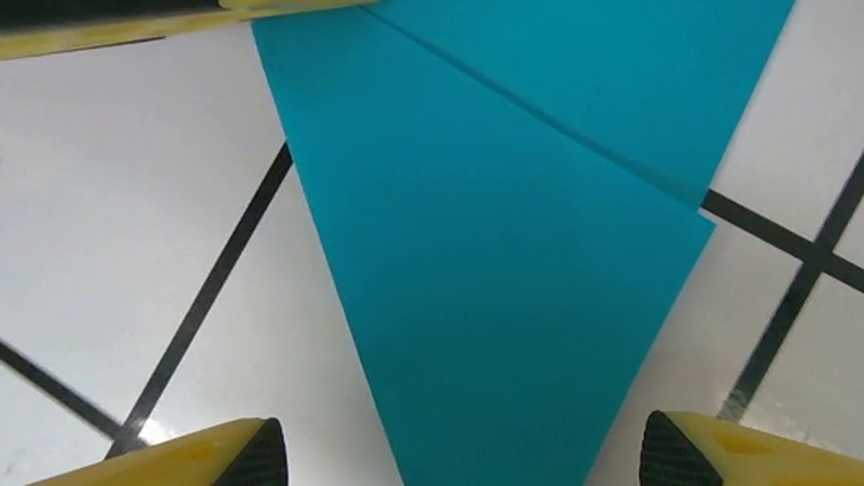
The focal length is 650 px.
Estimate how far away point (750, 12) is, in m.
0.12
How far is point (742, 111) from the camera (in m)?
0.12
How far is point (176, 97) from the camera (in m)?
0.14
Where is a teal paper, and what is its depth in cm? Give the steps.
Position in the image: (509, 269)
Edge pixels: (350, 321), (687, 209)
Apparent size = √((687 - 350)² + (321 - 209)²) = 355 px
True size ≈ 6.9 cm
Distance from the camera = focal length · true size / apparent size = 650 · 6.9 / 355 = 12.6 cm
